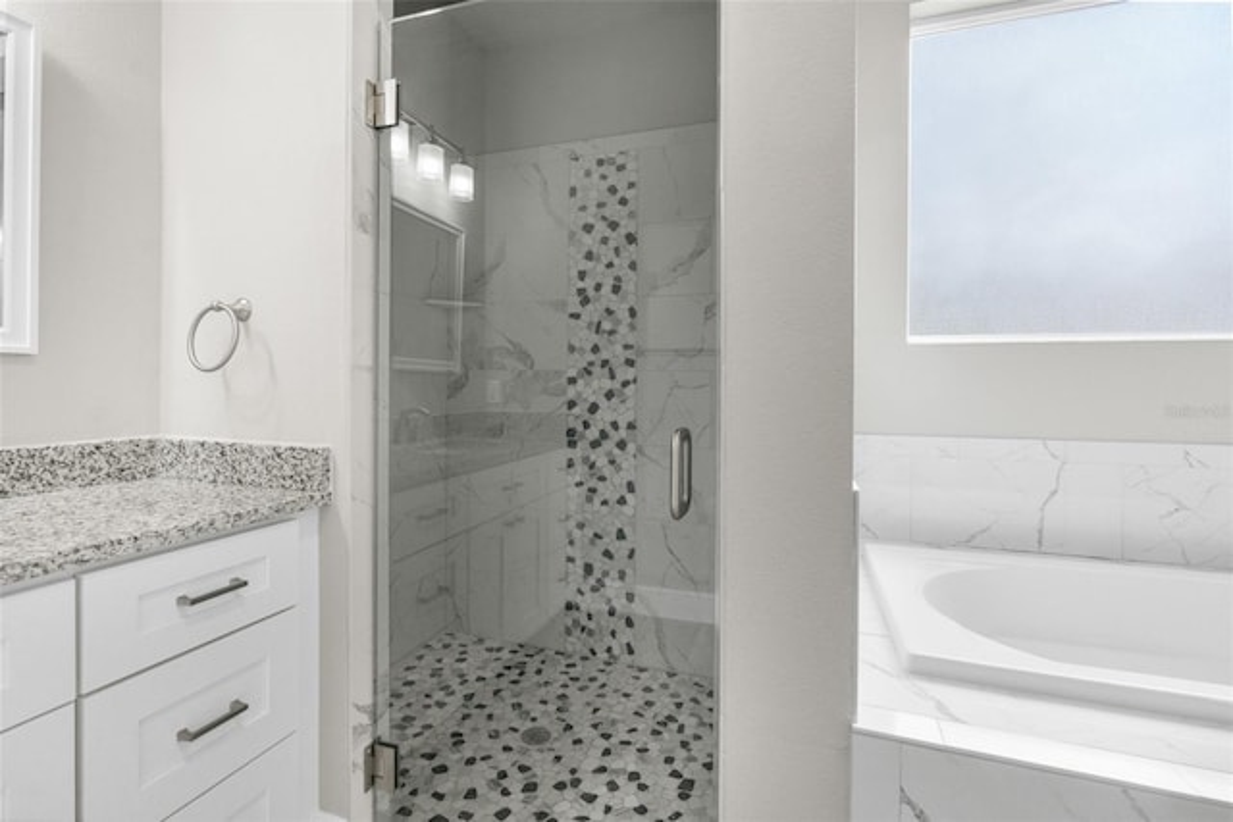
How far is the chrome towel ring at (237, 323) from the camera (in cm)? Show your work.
Edges: (237, 298), (206, 374)
Real span ≈ 20.3 cm
Span in the image = √((237 - 206)² + (374 - 298)²) = 82 px
Focal length ≈ 600 px
Distance from the camera = focal length × real span / span in the image = 600 × 20.3 / 82 = 148.5 cm
